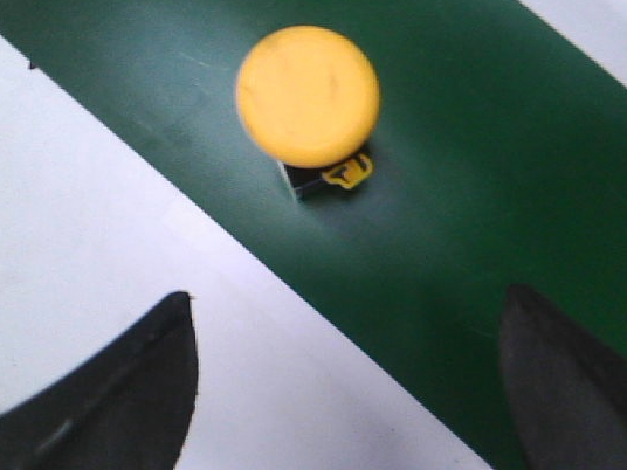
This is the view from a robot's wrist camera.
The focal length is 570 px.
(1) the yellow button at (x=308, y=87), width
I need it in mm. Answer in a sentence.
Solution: The true width of the yellow button at (x=308, y=87) is 31 mm.
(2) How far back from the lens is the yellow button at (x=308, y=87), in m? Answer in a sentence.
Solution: The yellow button at (x=308, y=87) has a depth from the camera of 0.123 m.
